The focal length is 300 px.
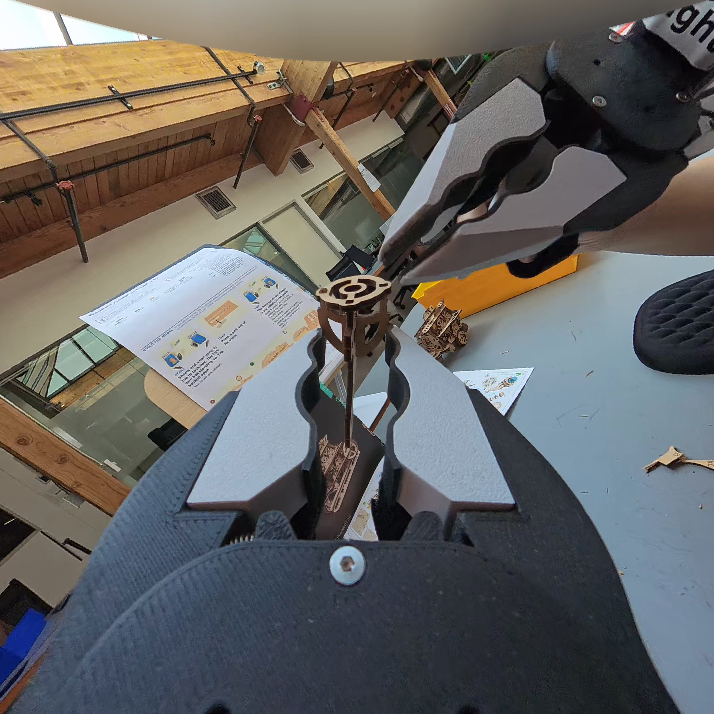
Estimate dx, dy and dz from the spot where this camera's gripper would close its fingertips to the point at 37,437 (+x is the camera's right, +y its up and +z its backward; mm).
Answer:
(-2099, -540, -1813)

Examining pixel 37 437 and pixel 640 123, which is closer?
pixel 640 123

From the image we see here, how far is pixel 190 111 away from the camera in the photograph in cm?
323.1

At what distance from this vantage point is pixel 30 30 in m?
2.578

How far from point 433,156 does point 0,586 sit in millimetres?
5033

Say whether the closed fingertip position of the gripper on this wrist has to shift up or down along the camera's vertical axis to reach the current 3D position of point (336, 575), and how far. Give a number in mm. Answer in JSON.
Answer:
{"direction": "down", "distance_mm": 51}

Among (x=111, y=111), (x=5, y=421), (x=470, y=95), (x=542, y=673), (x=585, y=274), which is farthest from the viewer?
(x=111, y=111)

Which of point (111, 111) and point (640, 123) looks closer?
point (640, 123)

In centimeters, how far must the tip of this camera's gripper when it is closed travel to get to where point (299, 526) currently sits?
29.1

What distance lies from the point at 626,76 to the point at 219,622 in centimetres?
22.9

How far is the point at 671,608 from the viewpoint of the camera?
169 millimetres

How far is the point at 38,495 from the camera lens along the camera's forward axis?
3.220 metres

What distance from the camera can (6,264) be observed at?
10.058 feet

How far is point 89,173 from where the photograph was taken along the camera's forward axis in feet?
10.271

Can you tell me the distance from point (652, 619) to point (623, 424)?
0.142 metres

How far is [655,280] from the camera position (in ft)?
1.156

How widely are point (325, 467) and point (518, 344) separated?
0.332 m

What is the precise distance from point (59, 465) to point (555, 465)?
2819 mm

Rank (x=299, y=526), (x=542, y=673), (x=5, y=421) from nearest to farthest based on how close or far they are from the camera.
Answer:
(x=542, y=673) < (x=299, y=526) < (x=5, y=421)

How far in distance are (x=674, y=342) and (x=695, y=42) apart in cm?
22.8

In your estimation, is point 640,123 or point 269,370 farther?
point 640,123

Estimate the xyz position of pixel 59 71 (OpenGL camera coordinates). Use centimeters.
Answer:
(-259.3, 248.9, -261.3)

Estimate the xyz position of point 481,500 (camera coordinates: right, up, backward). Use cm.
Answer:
(2.6, -3.1, -6.4)

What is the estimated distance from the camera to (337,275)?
11.903 ft

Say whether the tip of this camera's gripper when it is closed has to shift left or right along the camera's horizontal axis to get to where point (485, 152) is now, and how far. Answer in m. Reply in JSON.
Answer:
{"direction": "right", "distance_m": 0.052}

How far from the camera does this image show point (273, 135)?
477.0cm

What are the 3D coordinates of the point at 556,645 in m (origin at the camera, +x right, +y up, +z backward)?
(0.028, -0.040, -0.042)
